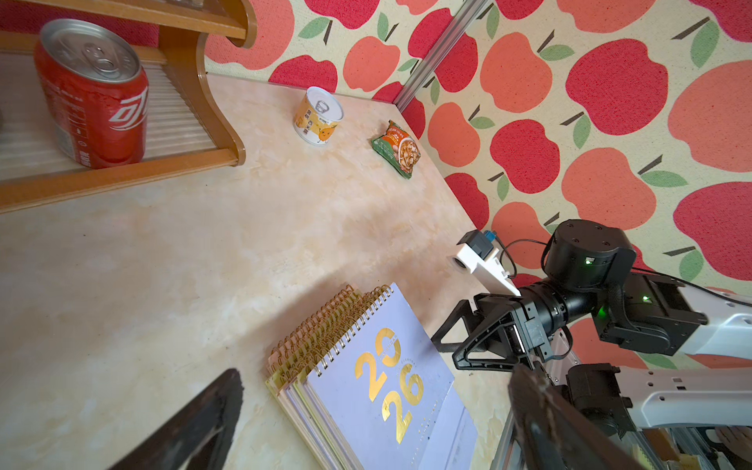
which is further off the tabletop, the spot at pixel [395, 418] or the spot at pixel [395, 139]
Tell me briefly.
The spot at pixel [395, 418] is higher.
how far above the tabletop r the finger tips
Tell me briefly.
The tips are 22.2cm up.
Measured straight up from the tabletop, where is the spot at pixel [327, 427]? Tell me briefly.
Its height is 5.7cm.
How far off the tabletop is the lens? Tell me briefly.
It's 30.9cm up.
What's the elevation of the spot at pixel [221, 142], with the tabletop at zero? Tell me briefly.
Its height is 1.8cm.
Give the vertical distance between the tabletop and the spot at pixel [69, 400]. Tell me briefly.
It's 0.0cm up.
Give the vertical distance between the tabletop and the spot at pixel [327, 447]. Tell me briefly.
Its height is 4.5cm.
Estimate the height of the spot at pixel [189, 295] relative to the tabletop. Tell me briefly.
It's 0.0cm up.
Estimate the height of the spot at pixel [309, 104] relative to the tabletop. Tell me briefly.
Its height is 5.8cm.
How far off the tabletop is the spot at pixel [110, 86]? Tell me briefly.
Its height is 11.3cm.
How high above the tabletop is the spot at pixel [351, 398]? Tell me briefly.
Its height is 6.3cm.
